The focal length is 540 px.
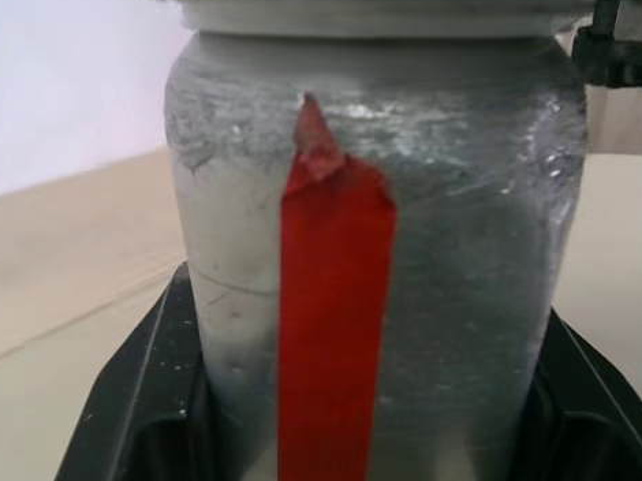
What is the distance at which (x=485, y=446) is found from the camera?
6.3cm

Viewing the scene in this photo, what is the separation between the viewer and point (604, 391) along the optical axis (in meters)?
0.064

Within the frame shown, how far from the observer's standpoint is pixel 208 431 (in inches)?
2.45

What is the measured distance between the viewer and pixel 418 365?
0.183ft

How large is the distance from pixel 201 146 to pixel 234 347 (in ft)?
0.072

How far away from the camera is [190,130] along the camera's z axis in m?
0.057

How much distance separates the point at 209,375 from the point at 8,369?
258mm

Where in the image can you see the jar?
(364,313)

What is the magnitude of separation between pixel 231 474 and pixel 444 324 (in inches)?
1.30

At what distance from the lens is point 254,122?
0.056 metres

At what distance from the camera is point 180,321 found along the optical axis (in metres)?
0.070

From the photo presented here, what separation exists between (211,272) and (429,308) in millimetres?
23

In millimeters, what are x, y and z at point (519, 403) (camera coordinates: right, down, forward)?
(23, 19, 64)

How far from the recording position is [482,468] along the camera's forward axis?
64 mm

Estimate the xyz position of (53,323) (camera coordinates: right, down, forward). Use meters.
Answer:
(-0.160, 0.050, 0.314)
